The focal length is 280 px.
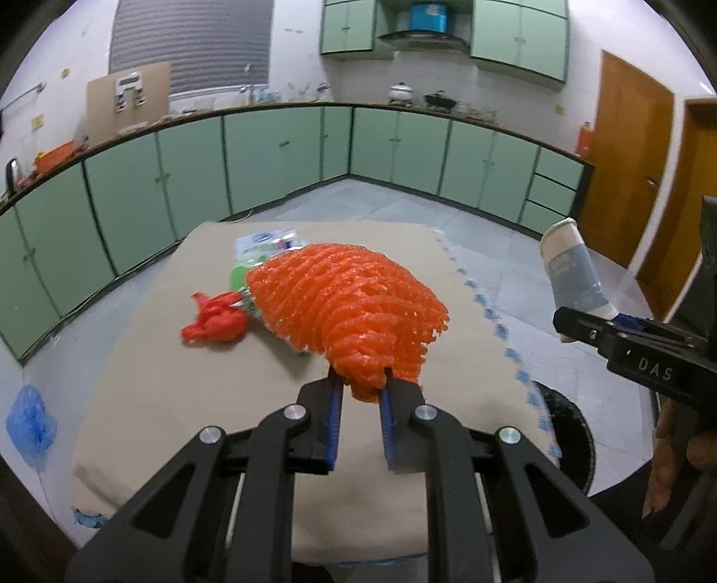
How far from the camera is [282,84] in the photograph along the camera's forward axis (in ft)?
6.387

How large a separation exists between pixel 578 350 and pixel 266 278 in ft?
4.709

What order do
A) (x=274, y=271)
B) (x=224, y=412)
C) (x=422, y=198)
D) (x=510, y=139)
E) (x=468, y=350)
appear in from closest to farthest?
(x=274, y=271) < (x=224, y=412) < (x=468, y=350) < (x=510, y=139) < (x=422, y=198)

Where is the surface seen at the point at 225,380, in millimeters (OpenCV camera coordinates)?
(-151, 96, 271)

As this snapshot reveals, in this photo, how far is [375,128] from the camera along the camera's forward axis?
2177mm

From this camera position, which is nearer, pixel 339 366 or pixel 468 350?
pixel 339 366

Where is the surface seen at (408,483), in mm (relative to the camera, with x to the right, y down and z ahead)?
(43, 169, 202)

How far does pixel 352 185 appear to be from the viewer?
8.023 ft

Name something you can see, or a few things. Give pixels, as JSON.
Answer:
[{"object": "orange foam fruit net", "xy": [353, 309]}]

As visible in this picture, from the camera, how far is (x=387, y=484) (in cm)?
20.1

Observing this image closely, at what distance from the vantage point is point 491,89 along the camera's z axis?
5.938 ft

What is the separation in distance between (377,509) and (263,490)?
7.77 inches

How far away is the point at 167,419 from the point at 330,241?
41.3cm

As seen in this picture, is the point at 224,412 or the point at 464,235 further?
the point at 464,235

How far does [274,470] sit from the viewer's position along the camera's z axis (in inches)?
2.13

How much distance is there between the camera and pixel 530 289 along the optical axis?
1.358 metres

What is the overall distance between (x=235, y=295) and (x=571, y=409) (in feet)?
2.356

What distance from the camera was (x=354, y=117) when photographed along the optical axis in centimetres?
221.5
